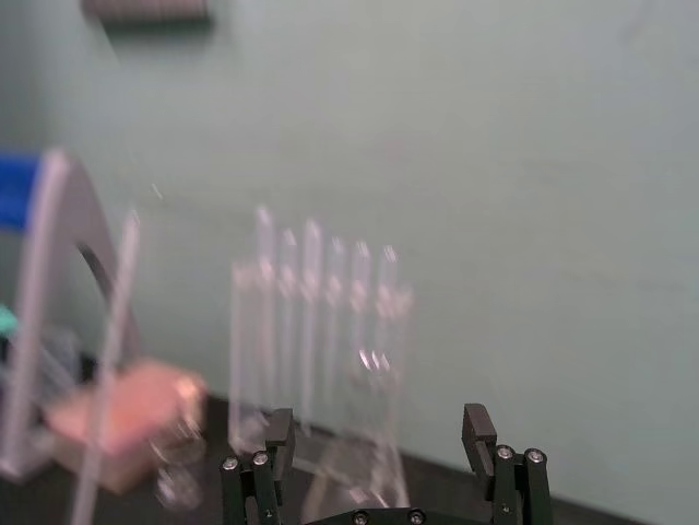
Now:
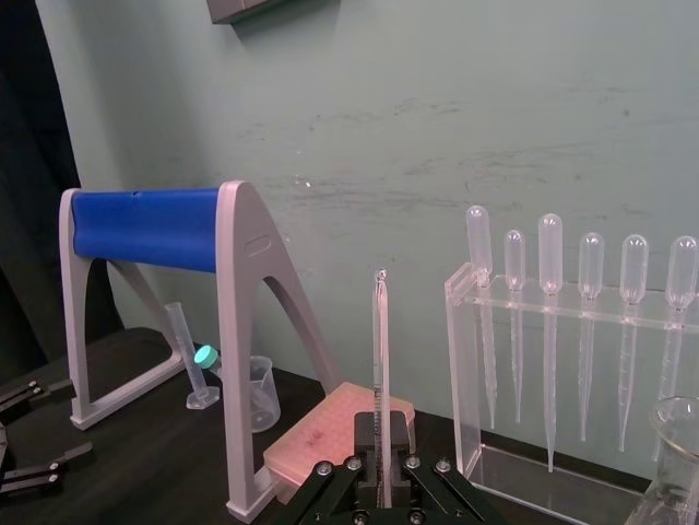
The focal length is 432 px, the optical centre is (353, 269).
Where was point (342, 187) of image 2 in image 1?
[189, 200]
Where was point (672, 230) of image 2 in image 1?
[438, 272]
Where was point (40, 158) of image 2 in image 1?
out of view
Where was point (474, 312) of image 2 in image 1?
[259, 299]
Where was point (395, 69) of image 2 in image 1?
[250, 107]
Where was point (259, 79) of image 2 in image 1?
[124, 85]
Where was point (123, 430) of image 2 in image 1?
out of view
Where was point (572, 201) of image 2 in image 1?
[374, 241]
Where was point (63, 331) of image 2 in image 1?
out of view
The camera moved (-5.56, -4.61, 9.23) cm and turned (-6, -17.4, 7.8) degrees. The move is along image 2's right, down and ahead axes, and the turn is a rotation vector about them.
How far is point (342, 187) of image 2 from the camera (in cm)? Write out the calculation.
Same point in image 1: (189, 200)
Lens distortion: small
Without the rotation = (189, 200) rotated by (6, 17.4, -7.8) degrees = (315, 172)
Disparity in x = 315 - 342 = -27 px
Pixels from centre = 315 - 353 = -38 px
Depth = (focal length * move right - pixels from centre * move ahead) / disparity = (432 * (-5.56) - (-38) * 9.23) / (-27) = (-2401.92 - (-350.74)) / (-27) = -2051.18 / (-27) = 76.0 cm
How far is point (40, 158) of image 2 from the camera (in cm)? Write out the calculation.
Same point in image 1: out of view, so can't triangulate
Depth: about 79.7 cm
